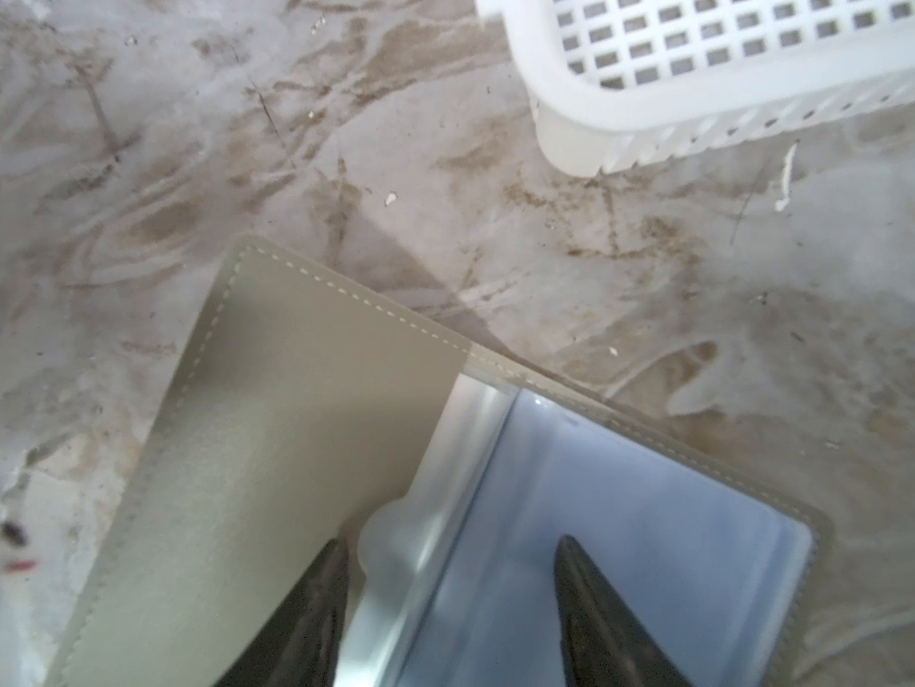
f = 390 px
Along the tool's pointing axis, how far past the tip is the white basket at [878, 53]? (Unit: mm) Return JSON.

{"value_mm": 18}

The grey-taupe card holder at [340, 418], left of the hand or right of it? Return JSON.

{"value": "left"}

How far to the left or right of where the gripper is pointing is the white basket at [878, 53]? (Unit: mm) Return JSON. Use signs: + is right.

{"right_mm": 72}

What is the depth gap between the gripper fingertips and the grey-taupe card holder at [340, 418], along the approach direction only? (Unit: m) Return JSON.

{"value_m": 0.026}

